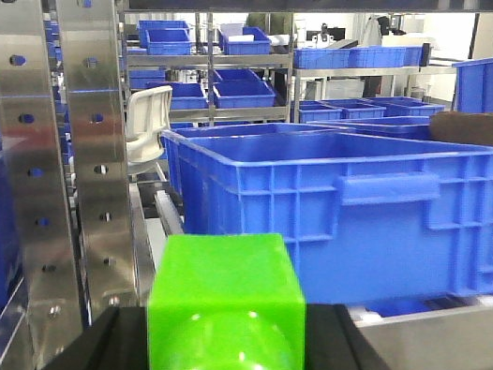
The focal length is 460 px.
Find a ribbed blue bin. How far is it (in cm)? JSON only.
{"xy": [341, 197], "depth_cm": 43.6}
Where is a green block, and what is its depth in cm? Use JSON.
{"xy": [226, 300], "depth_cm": 8.8}
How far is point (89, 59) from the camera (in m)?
0.399
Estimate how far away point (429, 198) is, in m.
0.457
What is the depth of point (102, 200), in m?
0.437
